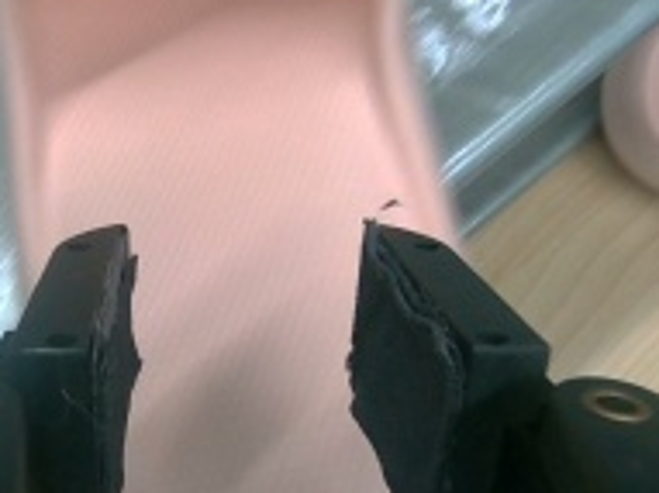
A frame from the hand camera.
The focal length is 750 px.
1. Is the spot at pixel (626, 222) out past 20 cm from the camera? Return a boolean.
true
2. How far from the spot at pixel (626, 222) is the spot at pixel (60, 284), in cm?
about 36.6 cm
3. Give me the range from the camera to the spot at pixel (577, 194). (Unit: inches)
about 16.2 in
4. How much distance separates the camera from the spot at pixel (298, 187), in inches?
about 7.6 in
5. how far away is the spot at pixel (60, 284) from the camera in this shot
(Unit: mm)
about 91 mm
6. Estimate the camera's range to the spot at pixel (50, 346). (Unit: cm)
about 7.7 cm
